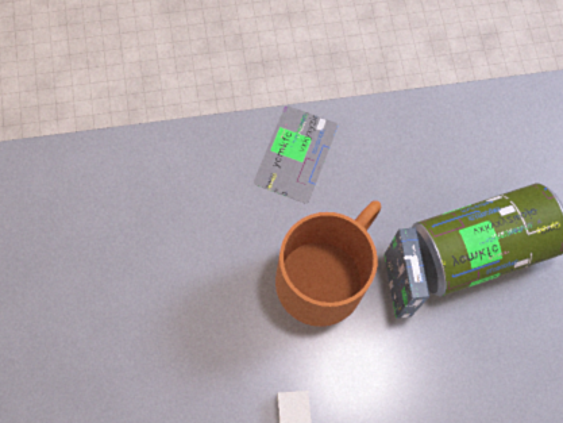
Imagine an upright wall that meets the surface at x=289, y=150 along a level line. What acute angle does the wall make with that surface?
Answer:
About 90°
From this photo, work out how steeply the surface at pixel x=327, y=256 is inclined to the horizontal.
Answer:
About 0°
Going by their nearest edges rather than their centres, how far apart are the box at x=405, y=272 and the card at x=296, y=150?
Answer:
About 8 cm
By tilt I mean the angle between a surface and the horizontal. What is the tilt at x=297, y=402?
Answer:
About 0°
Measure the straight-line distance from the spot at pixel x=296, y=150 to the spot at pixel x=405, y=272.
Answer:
About 17 cm
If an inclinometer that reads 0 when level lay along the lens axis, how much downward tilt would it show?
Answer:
About 71°
